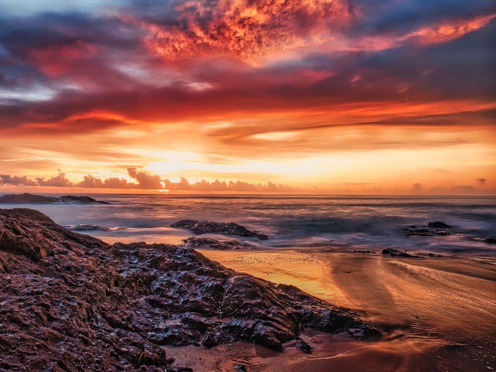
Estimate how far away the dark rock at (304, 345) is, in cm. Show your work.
Opposite edges: (295, 341), (312, 351)
True size ≈ 28.1 cm
Size in pixels = √((312 - 295)² + (351 - 341)²) = 20 px
Focal length ≈ 310 px
Distance from the camera = focal length × true size / size in pixels = 310 × 28.1 / 20 = 435.6 cm
